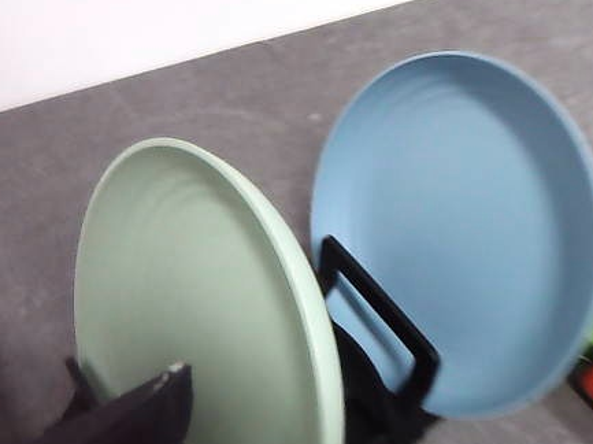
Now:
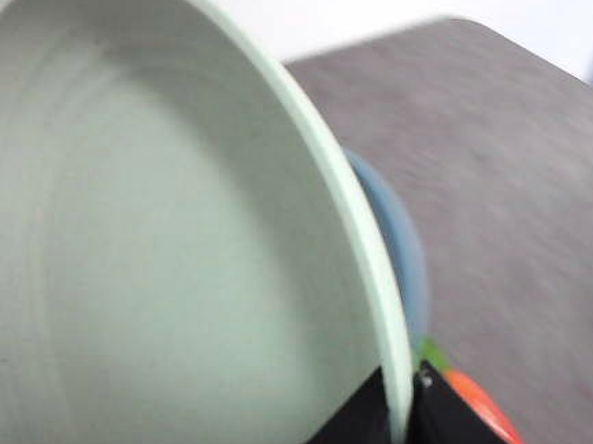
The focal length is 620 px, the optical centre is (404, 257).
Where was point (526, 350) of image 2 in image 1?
out of view
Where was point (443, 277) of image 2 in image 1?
hidden
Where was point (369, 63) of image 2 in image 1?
[503, 2]
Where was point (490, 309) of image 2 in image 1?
out of view
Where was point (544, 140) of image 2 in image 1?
out of view
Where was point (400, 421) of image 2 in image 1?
moved
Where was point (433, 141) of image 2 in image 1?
[576, 88]
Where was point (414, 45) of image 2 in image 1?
out of view
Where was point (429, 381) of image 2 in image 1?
on the gripper
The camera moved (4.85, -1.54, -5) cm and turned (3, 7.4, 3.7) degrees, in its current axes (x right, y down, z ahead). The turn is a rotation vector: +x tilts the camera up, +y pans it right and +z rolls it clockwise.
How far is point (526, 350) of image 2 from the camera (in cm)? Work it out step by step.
Match in image 1: out of view, so can't triangulate
Depth ≈ 52.4 cm
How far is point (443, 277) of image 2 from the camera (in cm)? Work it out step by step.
Match in image 1: hidden, so can't triangulate
Depth ≈ 56.9 cm
